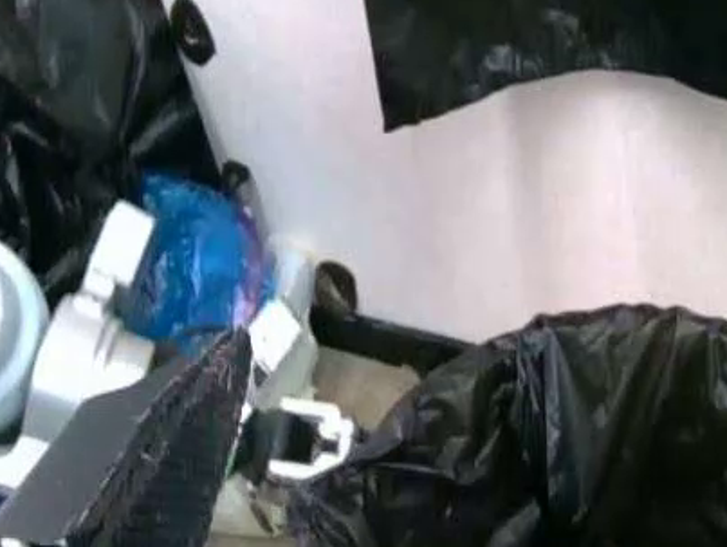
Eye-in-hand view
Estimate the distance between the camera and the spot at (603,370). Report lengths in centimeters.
29.7
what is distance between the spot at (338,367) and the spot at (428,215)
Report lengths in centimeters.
24.1
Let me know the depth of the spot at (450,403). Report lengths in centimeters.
30.3
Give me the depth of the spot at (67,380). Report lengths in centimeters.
33.4
